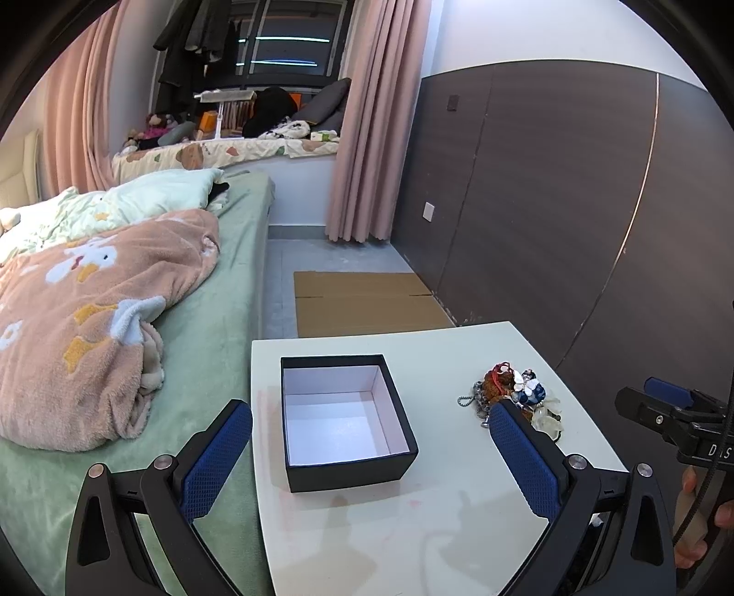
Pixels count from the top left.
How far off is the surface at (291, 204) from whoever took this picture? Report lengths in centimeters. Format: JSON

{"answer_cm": 162.9}

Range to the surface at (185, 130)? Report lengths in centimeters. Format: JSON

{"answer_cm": 145.0}

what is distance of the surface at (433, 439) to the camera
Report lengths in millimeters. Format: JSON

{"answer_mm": 282}

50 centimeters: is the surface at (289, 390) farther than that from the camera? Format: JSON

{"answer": false}

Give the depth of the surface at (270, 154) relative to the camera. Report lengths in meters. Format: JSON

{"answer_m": 1.387}

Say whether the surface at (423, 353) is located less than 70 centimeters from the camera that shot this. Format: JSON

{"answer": true}

